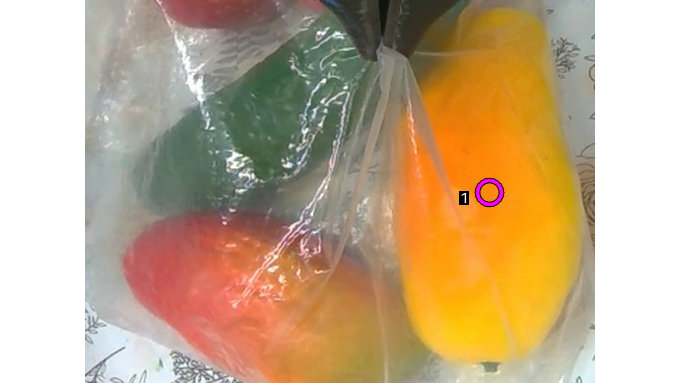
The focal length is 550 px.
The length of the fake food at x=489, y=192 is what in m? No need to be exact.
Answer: about 0.11 m
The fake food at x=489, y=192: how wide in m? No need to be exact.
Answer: about 0.05 m
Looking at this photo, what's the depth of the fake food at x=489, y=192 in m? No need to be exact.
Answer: about 0.16 m
